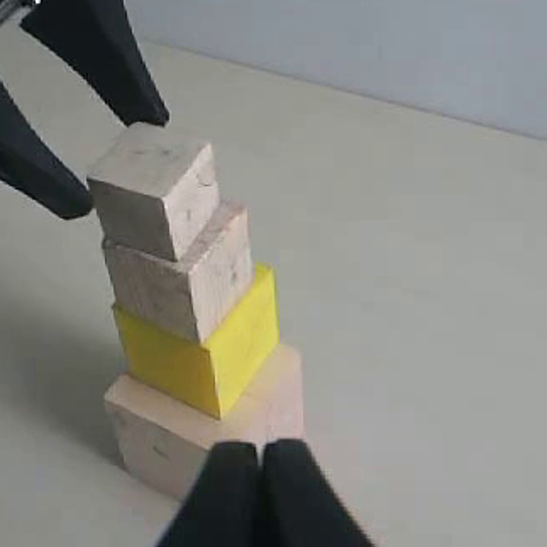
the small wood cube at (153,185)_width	5.7 centimeters
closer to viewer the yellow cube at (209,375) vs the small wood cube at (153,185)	The small wood cube
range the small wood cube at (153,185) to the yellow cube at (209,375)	11.3 centimeters
